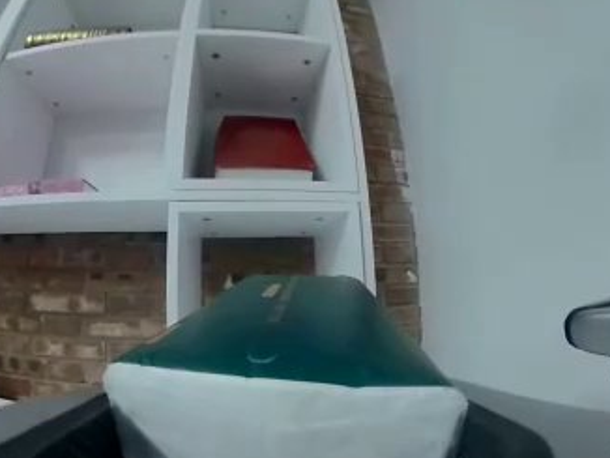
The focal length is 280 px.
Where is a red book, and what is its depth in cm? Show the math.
Position in the image: (262, 144)
Endpoints: (216, 146), (308, 148)
Span in the image = sqrt((308 - 216)^2 + (148 - 146)^2) = 92 px
True span ≈ 17.5 cm
Depth = focal length * true span / span in the image = 280 * 17.5 / 92 = 53.3 cm
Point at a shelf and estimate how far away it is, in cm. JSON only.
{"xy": [178, 124], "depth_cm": 40.1}
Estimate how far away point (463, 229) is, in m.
0.608
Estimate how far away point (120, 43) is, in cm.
42.5
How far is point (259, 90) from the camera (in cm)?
60.6
